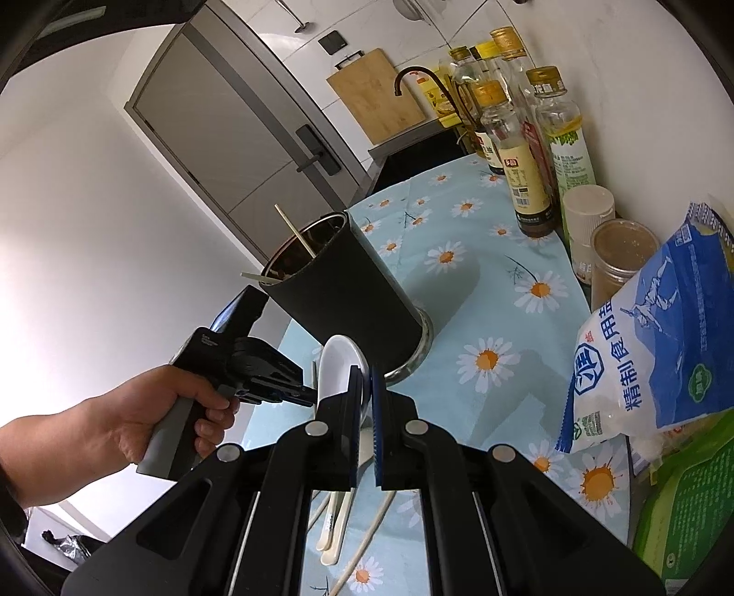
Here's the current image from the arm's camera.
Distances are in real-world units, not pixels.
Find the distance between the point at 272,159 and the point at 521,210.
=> 127.4 cm
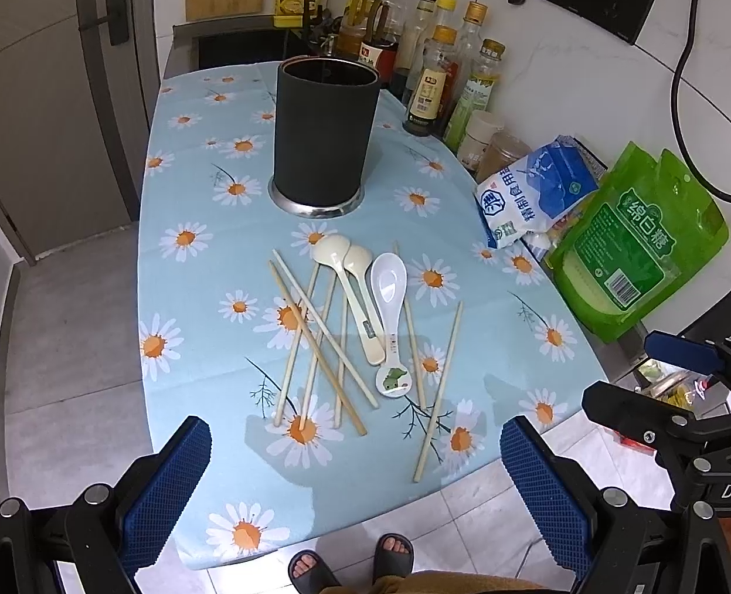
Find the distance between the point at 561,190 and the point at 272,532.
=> 46.2 cm
